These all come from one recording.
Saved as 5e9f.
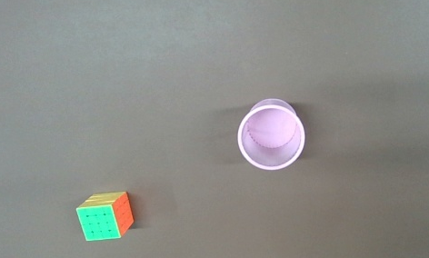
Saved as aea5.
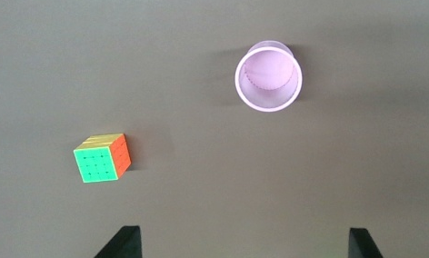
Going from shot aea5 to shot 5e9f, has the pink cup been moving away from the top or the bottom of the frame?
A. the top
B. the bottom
A
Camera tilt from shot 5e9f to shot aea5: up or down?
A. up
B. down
B
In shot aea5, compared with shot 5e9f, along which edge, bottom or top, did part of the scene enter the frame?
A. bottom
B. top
A
